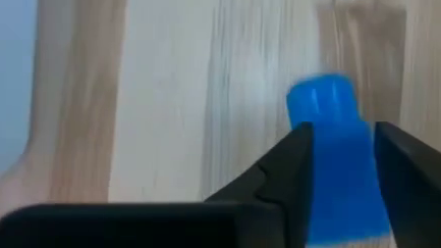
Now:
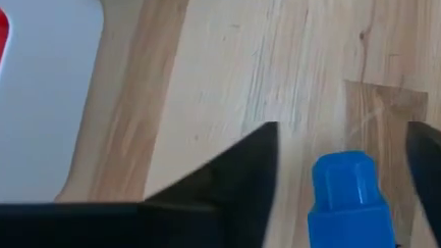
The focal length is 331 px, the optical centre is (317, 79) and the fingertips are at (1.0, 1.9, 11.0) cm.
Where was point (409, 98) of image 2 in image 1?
[386, 14]
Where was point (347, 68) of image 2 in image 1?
out of view
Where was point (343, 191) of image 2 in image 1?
[320, 111]
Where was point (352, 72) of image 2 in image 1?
out of view
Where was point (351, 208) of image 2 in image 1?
[330, 127]
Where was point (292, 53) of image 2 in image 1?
out of view
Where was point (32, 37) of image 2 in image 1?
out of view
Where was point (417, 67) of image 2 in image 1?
out of view
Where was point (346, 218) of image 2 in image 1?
[324, 138]
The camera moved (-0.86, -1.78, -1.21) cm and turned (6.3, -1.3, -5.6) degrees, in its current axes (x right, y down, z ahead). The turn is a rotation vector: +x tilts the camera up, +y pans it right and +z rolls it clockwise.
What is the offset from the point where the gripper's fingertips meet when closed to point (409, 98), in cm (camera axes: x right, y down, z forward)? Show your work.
Match in image 1: (386, 14)
Lens distortion: small
Without the rotation = (386, 14) rotated by (-6.3, 1.3, 5.6) degrees = (397, 58)
Shift in y = 58 - 98 = -40 px
Pixels from centre = 58 - 79 = -21 px
Depth = (focal length × move down - pixels from centre × move ahead) / shift = (331 × (-1.78) - (-21) × (-1.21)) / (-40) = (-589.18 - 25.41) / (-40) = -614.59 / (-40) = 15.4 cm
Right of the camera = (x - centre x) × depth / focal length = (409 - 317) × 15.4 / 331 = 4.3 cm
Down from the camera = (y - centre y) × depth / focal length = (98 - 79) × 15.4 / 331 = 0.9 cm
From the fingertips = (right, down, depth) - fingertips = (4.3, 0.9, 15.4) - (1.0, 1.9, 11.0) = (3.3, -1.0, 4.4) cm
Between the fingers? no
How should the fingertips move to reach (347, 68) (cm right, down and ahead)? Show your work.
Match in image 1: out of view, so can't triangulate
Depth by eye ≈ 16.5 cm
Right of the camera = (x - centre x) × depth / focal length = (347 - 317) × 16.5 / 331 = 1.5 cm
Down from the camera = (y - centre y) × depth / focal length = (68 - 79) × 16.5 / 331 = -0.5 cm
From the fingertips = (right, down, depth) - fingertips = (1.5, -0.5, 16.5) - (1.0, 1.9, 11.0) = (0.5, -2.4, 5.5) cm
Between the fingers? no
